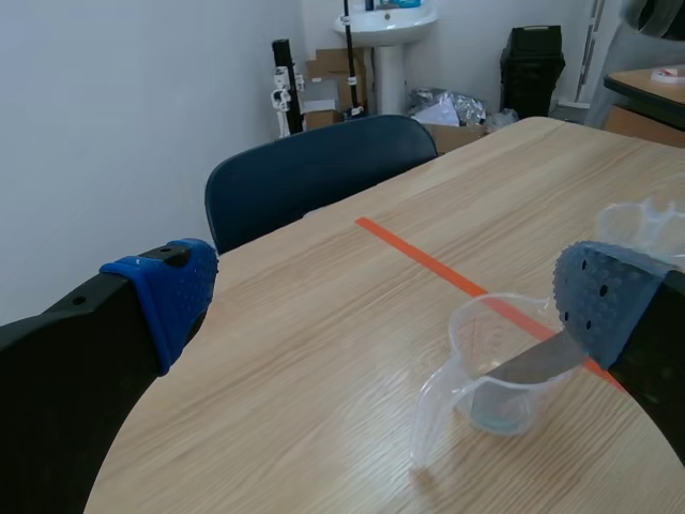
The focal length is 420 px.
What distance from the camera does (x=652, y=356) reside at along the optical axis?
0.081 meters

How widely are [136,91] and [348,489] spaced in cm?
117.2

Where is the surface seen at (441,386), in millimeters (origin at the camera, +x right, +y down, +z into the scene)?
(69, 88, 303)

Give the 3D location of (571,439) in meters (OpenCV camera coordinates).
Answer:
(0.183, 0.142, 0.338)

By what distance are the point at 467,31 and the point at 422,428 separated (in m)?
2.520

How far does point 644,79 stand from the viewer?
42.30 inches

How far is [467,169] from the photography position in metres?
0.733

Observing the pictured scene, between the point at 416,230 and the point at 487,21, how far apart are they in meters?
2.233

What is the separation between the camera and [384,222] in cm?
61.9

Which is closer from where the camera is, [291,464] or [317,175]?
[291,464]

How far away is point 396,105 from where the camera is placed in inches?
95.86

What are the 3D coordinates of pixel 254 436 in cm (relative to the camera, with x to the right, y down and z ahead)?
(-8.0, 15.0, 36.5)

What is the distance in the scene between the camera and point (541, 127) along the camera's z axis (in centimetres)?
85.5

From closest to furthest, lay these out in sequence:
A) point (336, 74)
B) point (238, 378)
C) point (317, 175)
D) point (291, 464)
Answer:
point (291, 464) < point (238, 378) < point (317, 175) < point (336, 74)

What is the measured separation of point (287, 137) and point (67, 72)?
60.5 cm

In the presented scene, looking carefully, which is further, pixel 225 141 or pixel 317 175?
pixel 225 141

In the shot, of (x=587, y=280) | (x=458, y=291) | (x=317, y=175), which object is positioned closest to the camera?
(x=587, y=280)

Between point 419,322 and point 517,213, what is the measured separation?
266 millimetres

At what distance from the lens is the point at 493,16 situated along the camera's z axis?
2280 millimetres

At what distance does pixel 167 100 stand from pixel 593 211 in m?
1.165

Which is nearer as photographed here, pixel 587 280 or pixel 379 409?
pixel 587 280

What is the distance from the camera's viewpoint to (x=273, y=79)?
6.051 ft

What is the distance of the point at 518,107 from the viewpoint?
246.3 cm
